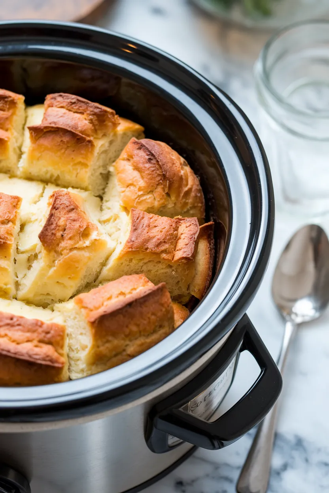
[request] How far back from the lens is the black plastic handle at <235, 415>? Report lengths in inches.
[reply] I'd say 21.5 inches.
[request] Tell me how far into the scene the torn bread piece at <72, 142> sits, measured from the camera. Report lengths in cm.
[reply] The torn bread piece at <72, 142> sits about 60.0 centimeters away.
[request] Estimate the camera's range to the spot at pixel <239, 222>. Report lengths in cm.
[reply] The camera is 55.8 centimeters from the spot at pixel <239, 222>.
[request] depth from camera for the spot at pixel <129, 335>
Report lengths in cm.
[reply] Roughly 53.1 centimeters from the viewpoint.
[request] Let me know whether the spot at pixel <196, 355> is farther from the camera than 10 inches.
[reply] yes
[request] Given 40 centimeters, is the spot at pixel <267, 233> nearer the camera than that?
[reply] no
